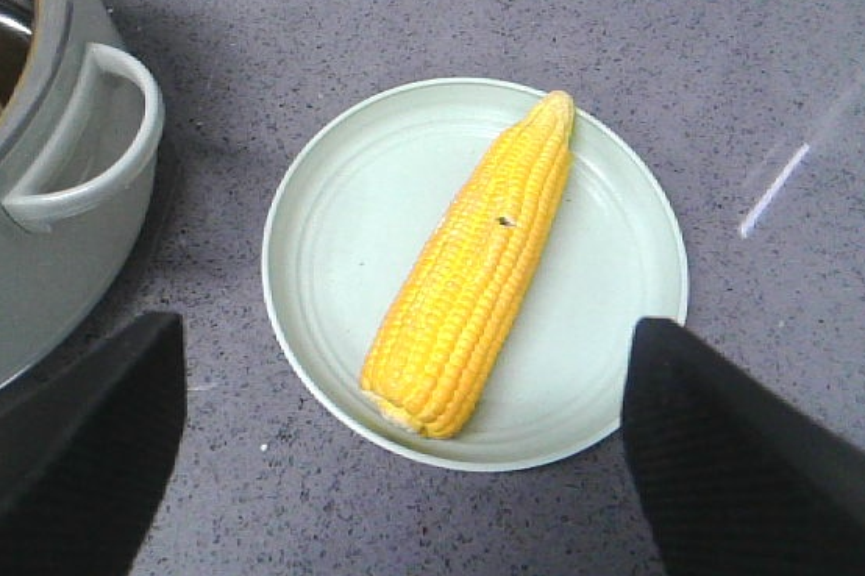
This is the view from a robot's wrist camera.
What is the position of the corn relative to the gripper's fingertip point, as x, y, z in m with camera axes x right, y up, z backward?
[0.015, -0.028, -0.196]
